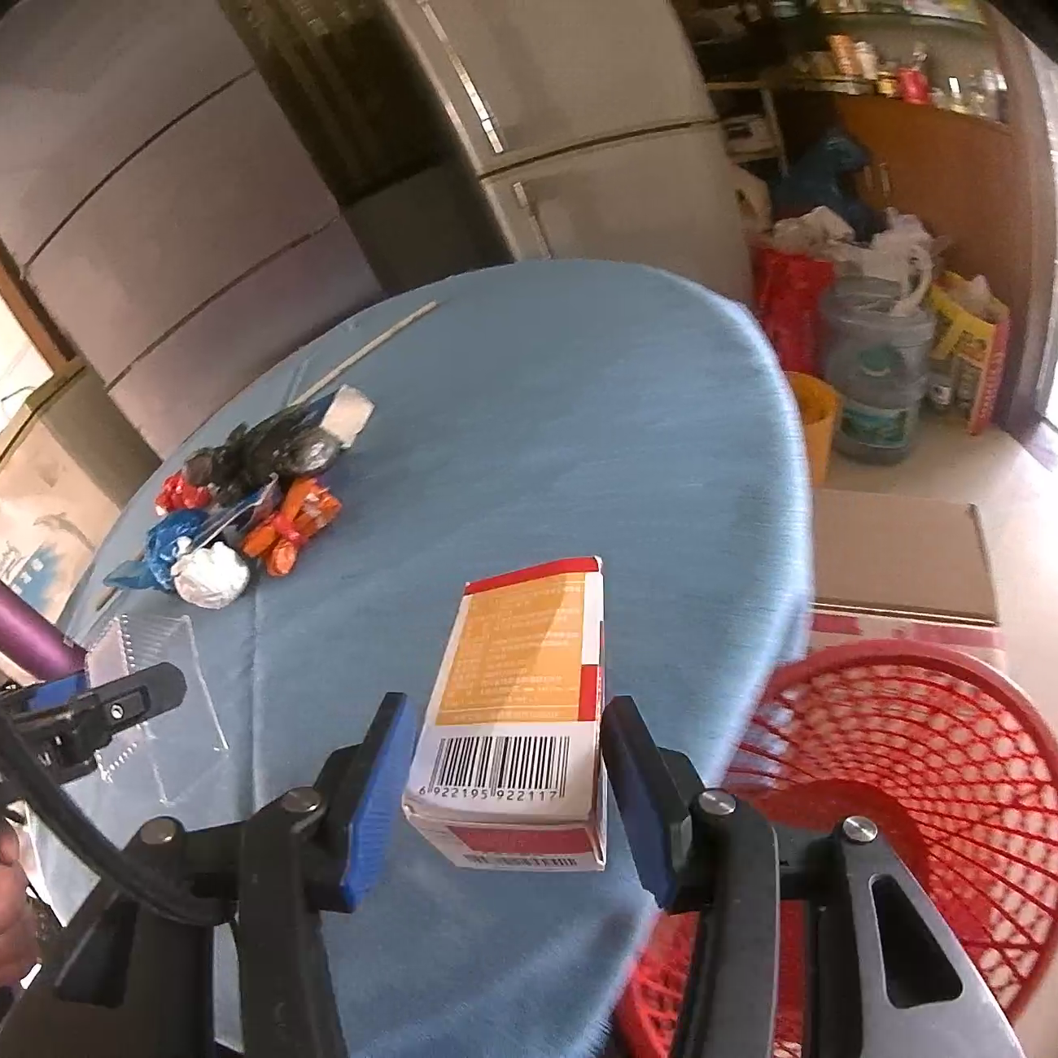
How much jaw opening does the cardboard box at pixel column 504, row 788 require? Approximately 4.4 centimetres.
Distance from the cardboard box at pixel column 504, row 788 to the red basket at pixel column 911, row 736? roughly 25.5 centimetres
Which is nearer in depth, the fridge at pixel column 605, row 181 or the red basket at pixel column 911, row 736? Should be the red basket.
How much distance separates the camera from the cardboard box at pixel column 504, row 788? 10.5 centimetres from the camera.
